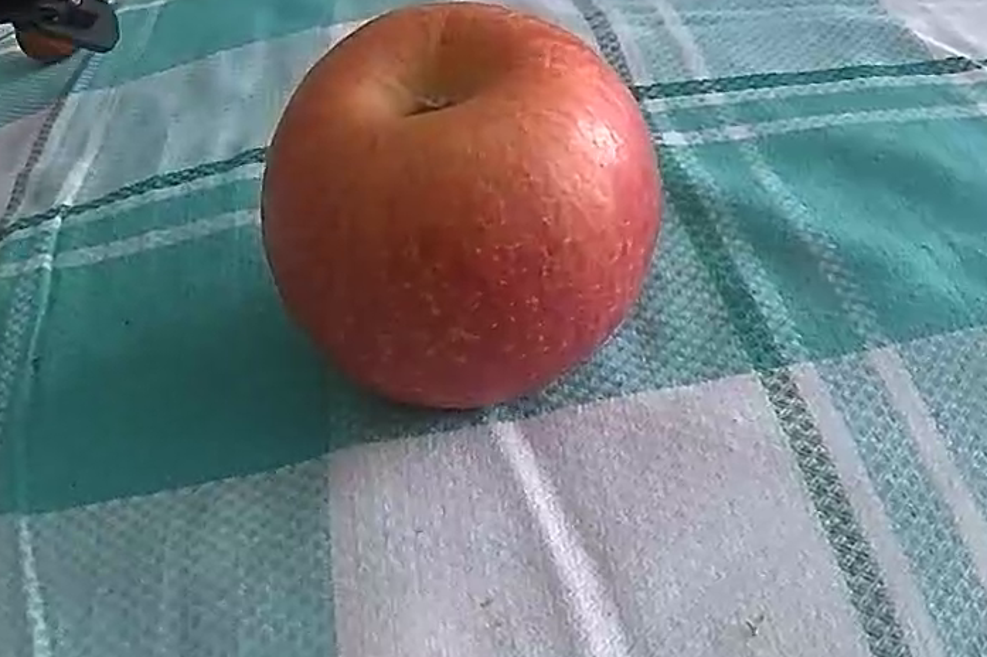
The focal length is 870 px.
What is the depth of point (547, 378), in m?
0.140
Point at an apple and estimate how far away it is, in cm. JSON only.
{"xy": [459, 204], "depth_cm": 11.6}
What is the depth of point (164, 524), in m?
0.141
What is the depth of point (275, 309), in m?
0.172
